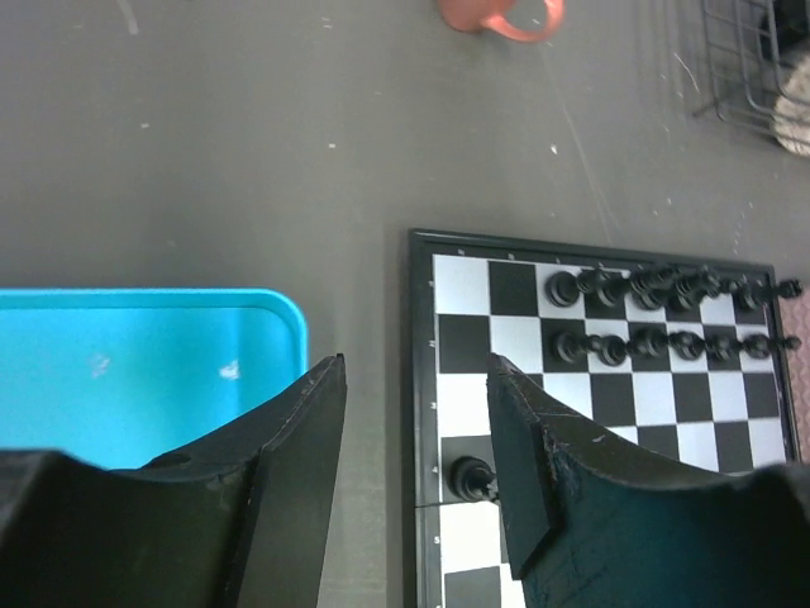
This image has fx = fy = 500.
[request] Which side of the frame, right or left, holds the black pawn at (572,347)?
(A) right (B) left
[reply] A
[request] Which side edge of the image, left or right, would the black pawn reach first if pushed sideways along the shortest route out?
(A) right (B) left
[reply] A
